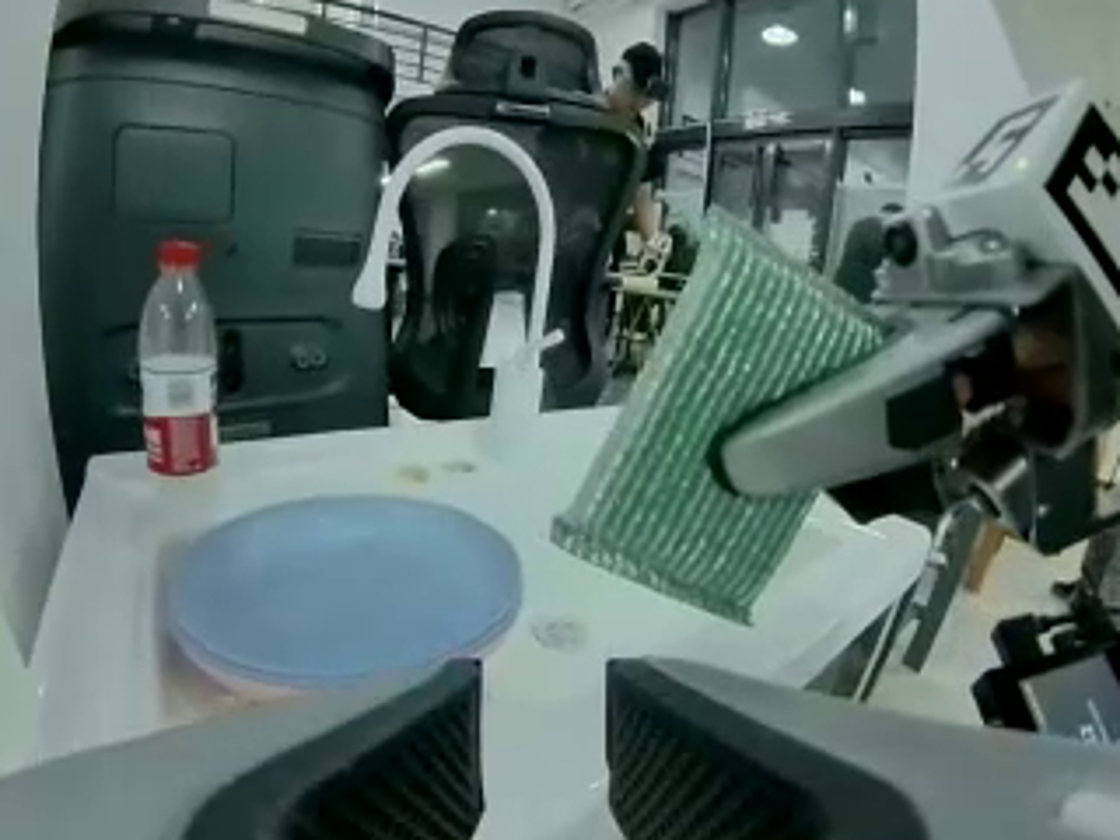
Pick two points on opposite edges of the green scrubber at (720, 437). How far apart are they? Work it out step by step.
True size ~ 12.1 cm
Edges: (647, 586), (804, 269)
Size in pixels = sqrt((804 - 647)**2 + (586 - 269)**2) = 354 px
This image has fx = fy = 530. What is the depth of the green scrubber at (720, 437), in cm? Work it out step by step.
Distance = focal length * true size / size in pixels = 530 * 12.1 / 354 = 18.1 cm
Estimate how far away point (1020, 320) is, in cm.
13.2
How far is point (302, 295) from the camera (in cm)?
74.8
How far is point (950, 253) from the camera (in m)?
0.161
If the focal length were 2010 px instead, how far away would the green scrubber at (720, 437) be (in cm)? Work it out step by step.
Distance = focal length * true size / size in pixels = 2010 * 12.1 / 354 = 68.7 cm
